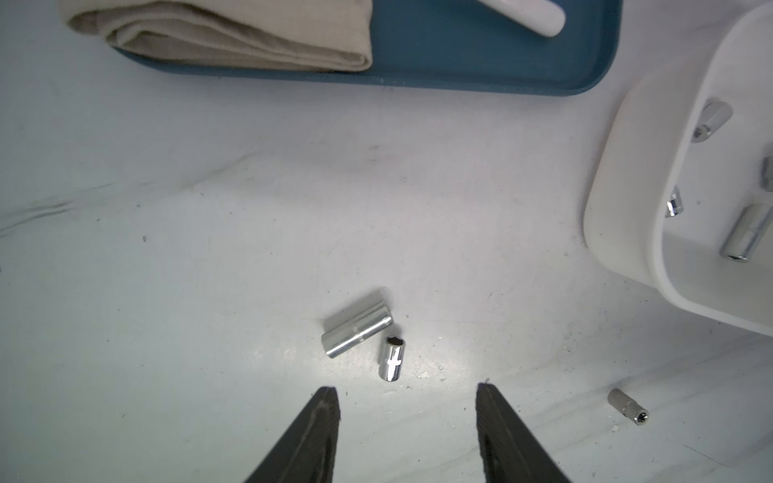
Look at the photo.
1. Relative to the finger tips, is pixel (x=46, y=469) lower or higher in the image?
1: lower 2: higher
1
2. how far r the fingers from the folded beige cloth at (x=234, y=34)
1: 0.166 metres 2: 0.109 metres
1
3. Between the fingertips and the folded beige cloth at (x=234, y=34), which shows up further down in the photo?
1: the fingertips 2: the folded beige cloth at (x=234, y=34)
1
